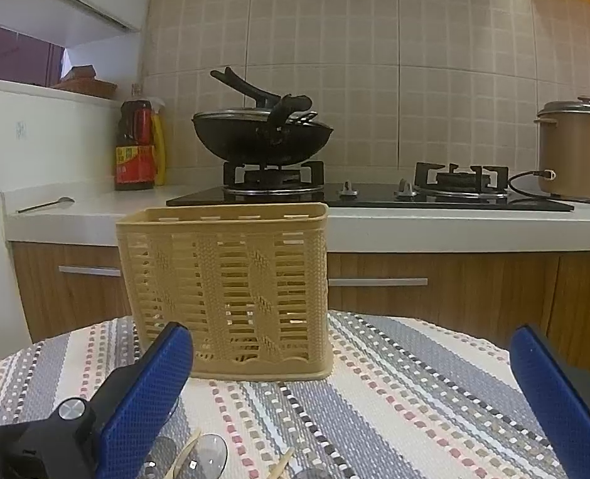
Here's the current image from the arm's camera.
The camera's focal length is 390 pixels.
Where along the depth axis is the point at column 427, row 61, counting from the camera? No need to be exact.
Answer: 989 mm
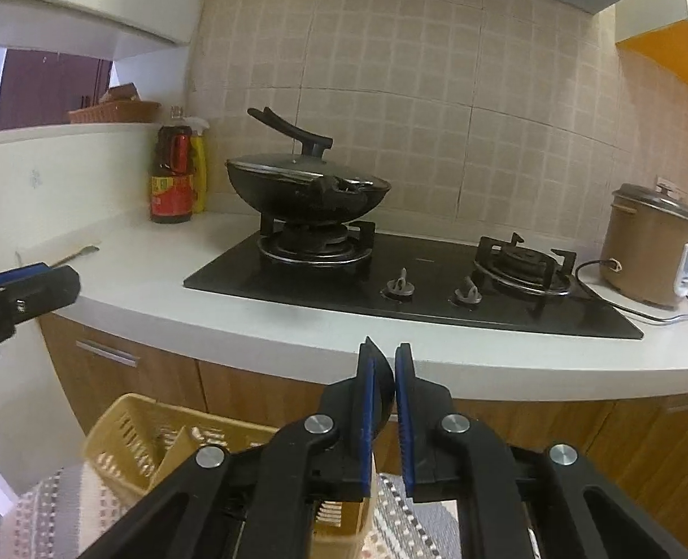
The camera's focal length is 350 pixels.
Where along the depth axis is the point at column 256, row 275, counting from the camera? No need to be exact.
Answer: 523 mm
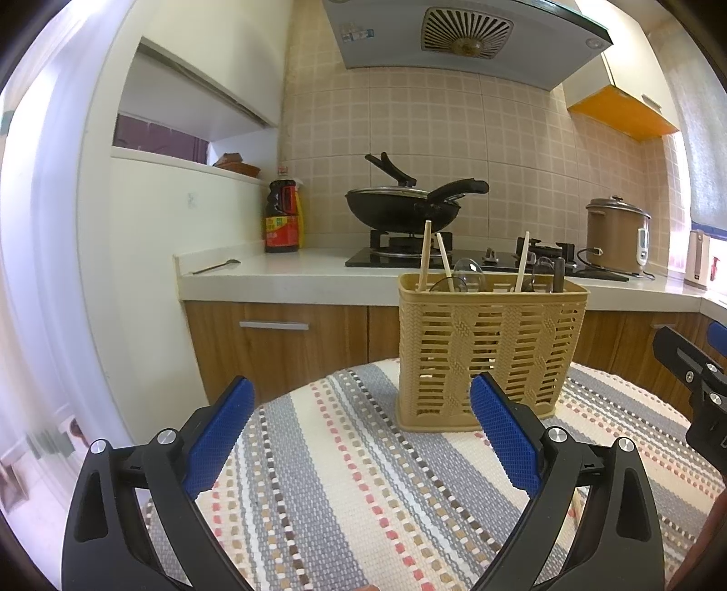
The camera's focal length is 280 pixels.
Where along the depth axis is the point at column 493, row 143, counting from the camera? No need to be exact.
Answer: 865 mm
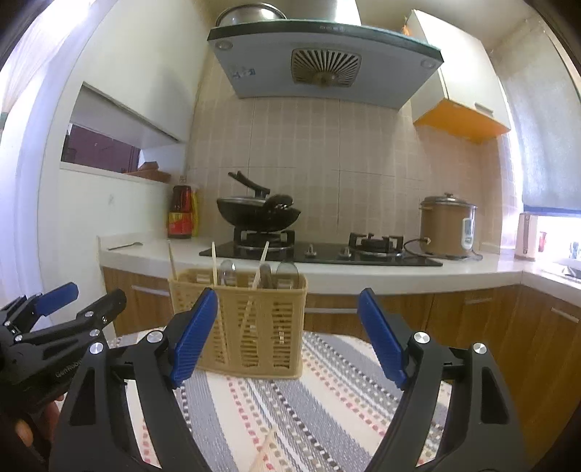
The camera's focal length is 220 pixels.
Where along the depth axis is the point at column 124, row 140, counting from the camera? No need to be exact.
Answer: 851 mm
